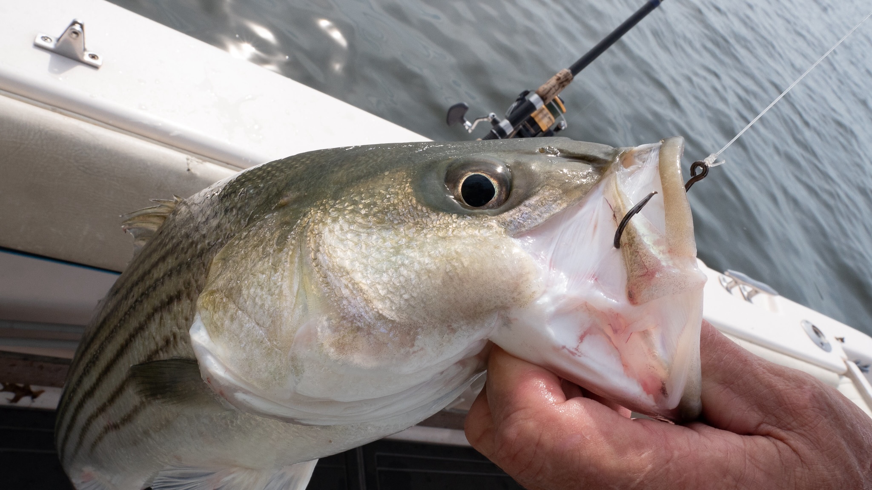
sensor-to-fishing reel at (527, 125) distance	574 mm
